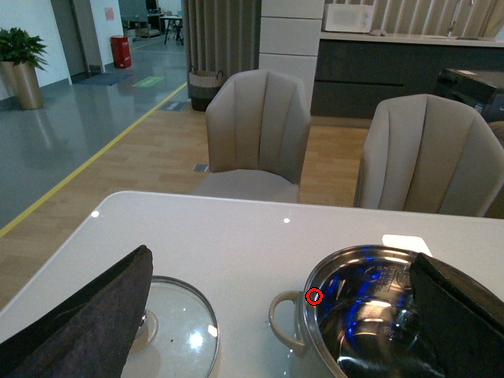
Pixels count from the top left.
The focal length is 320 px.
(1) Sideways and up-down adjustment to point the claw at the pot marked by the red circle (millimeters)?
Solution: right: 66 and down: 222
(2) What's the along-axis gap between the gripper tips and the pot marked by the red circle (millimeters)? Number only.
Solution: 184
